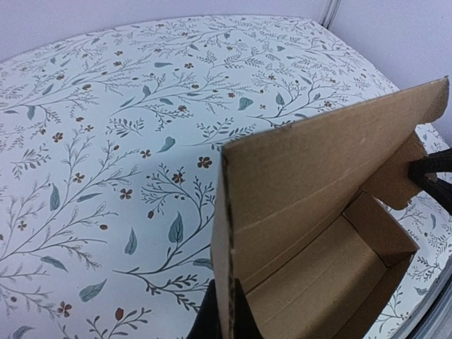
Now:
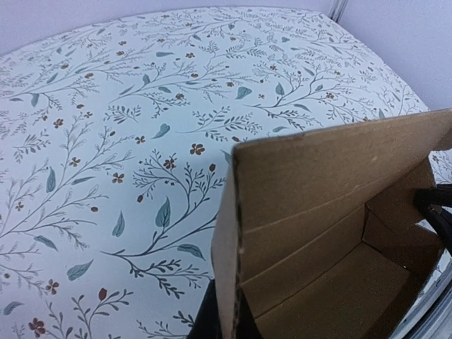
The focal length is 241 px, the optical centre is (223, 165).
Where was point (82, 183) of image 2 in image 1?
[88, 200]
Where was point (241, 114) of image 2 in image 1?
[245, 125]
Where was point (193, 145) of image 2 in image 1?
[200, 158]
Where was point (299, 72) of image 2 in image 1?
[296, 81]
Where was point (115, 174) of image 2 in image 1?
[122, 190]
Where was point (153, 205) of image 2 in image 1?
[165, 221]
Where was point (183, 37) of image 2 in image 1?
[180, 46]
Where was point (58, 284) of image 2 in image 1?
[70, 307]
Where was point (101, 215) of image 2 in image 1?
[111, 232]
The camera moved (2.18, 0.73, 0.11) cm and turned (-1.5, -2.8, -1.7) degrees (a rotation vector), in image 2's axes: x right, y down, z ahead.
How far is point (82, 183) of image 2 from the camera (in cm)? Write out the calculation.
Same point in image 1: (88, 200)
Lens distortion: too large to triangulate
Depth ~ 23.0 cm
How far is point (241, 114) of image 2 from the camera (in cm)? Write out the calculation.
Same point in image 1: (245, 125)
Lens distortion: small
Corrected for the turn = (245, 125) rotated by (1.5, 2.8, 1.7) degrees = (258, 119)
Shift in x = 258 - 241 = 17 px
Pixels from centre = 258 - 223 = 35 px
Depth = (focal length * move right - pixels from centre * move ahead) / shift = (241 * 2.18 - 35 * 0.11) / 17 = (525.38 - 3.85) / 17 = 521.53 / 17 = 30.7 cm
